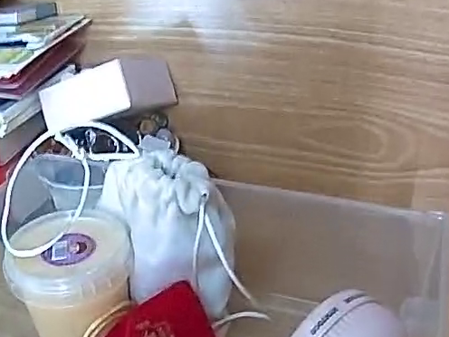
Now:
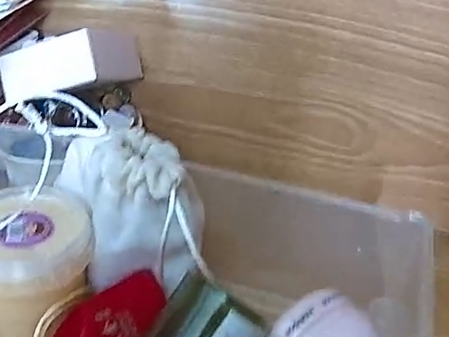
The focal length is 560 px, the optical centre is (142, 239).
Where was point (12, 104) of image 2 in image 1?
[52, 134]
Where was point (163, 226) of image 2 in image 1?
[195, 239]
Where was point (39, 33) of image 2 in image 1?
[76, 66]
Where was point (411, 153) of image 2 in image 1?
[437, 155]
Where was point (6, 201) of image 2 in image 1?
[51, 224]
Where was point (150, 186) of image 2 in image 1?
[181, 202]
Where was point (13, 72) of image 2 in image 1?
[53, 105]
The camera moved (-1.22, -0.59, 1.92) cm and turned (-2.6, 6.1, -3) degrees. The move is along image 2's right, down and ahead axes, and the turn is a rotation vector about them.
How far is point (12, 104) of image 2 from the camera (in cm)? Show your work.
In image 1: (52, 134)
Lens distortion: too large to triangulate
Depth by eye ≈ 36.0 cm
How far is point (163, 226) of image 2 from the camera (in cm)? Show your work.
In image 1: (195, 239)
Lens distortion: small
Without the rotation = (195, 239) rotated by (2.6, -6.1, 3) degrees = (136, 215)
Parallax in x = 136 - 163 = -27 px
Pixels from centre = 136 - 142 = -6 px
Depth = (focal length · move right - pixels from centre · move ahead) / parallax = (560 · (-1.22) - (-6) · 1.92) / (-27) = (-683.2 - (-11.52)) / (-27) = -671.68 / (-27) = 24.9 cm
